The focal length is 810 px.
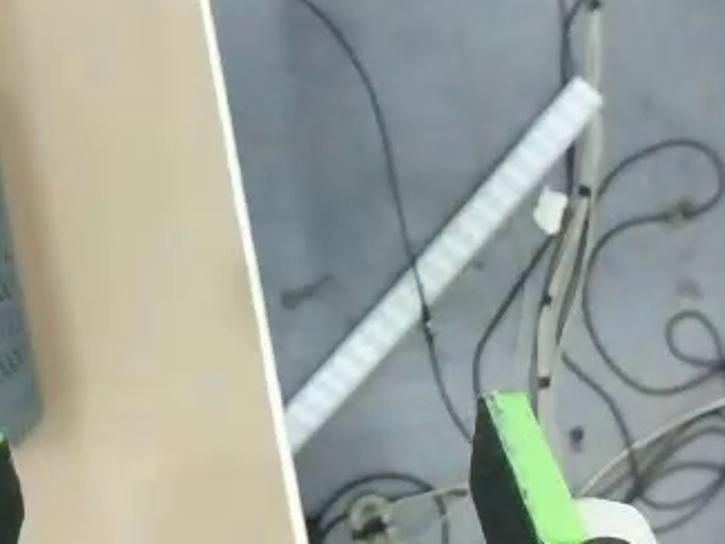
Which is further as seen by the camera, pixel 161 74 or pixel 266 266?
pixel 266 266

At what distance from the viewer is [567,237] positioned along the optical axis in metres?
1.311

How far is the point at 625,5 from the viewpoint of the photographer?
1.285m

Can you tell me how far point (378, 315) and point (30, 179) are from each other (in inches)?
37.55

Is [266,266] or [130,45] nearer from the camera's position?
[130,45]

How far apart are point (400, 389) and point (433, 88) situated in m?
0.491

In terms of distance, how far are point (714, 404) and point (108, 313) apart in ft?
4.029

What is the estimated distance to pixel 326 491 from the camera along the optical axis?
4.404 feet

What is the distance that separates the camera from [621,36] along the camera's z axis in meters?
1.289

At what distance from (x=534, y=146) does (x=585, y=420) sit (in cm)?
46.4

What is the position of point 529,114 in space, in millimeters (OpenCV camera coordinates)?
(276, -253, 1293)

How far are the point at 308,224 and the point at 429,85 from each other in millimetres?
295

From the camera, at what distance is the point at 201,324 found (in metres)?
0.387

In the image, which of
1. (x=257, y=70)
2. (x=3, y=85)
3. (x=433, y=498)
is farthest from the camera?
(x=433, y=498)

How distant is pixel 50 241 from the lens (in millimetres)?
380

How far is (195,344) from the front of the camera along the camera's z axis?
38.8 cm

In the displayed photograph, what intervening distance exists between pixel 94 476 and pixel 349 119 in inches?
37.75

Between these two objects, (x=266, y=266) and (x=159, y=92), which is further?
(x=266, y=266)

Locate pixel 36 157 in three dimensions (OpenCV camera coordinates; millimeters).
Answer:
(-160, -57, 376)

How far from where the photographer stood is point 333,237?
1.294 metres

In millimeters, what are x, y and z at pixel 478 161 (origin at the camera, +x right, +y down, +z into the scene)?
(189, -176, 1296)

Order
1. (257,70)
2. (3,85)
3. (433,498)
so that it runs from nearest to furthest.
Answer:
(3,85), (257,70), (433,498)

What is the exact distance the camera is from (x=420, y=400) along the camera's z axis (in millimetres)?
1333
